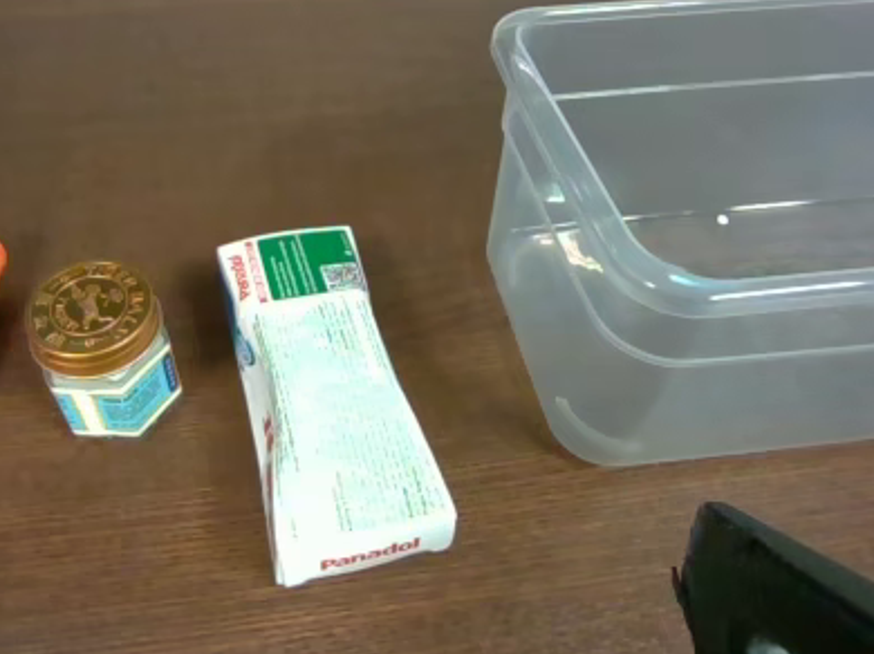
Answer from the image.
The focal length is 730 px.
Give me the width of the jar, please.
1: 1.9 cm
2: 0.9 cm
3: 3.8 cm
3: 3.8 cm
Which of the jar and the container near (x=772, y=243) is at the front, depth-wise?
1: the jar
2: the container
1: the jar
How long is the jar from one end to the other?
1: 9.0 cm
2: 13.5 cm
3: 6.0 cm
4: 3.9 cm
3: 6.0 cm
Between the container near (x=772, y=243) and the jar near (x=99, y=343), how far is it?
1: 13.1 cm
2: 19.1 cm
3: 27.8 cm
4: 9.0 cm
3: 27.8 cm
